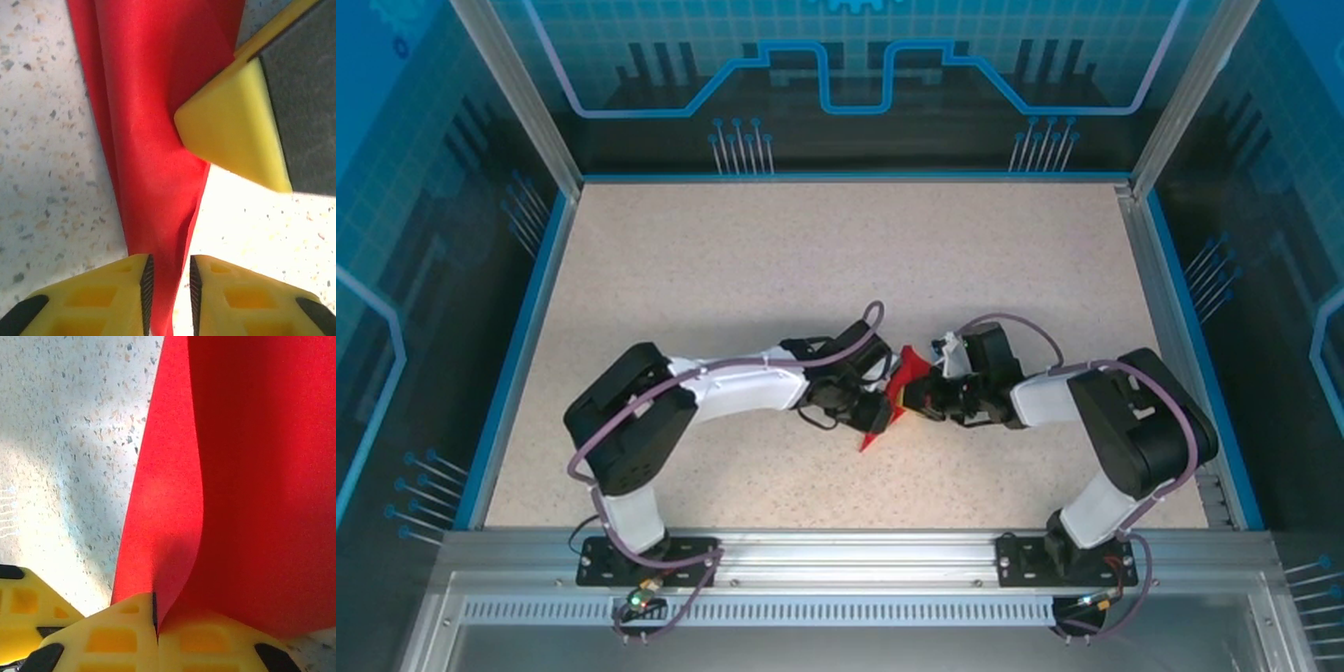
Right now, the sheet at (277, 463) is 5.7 centimetres from the gripper tips.
